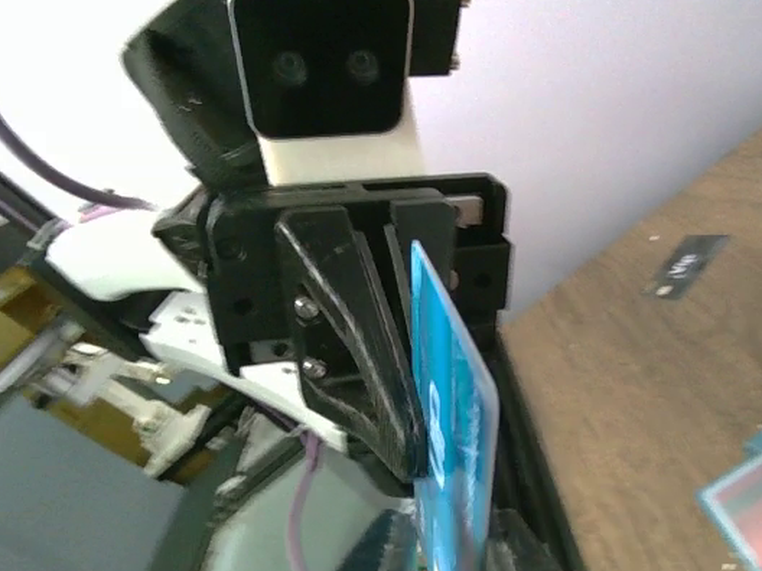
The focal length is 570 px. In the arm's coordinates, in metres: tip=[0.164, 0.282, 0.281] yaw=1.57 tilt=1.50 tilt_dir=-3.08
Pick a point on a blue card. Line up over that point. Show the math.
Blue card: pixel (456, 388)
Where the gripper would land: (448, 544)
Offset right in the image ≈ 0.018 m
Offset up in the image ≈ 0.008 m
Image right, in the arm's axes = (cos(yaw), sin(yaw)) = (cos(1.57), sin(1.57)) = (0.001, 1.000)
Image up, in the arm's axes = (-sin(yaw), cos(yaw)) = (-1.000, 0.001)
Move = offset right × image right + offset up × image up = 0.018 × (0.001, 1.000) + 0.008 × (-1.000, 0.001) = (-0.008, 0.018) m
Target = tip + move = (0.164, 0.282) + (-0.008, 0.018) = (0.156, 0.300) m
Length of the move = √((-0.008)² + 0.018²) = 0.01970 m
Lined up before the move (within 0.02 m)? 0.01970 < 0.02, so yes
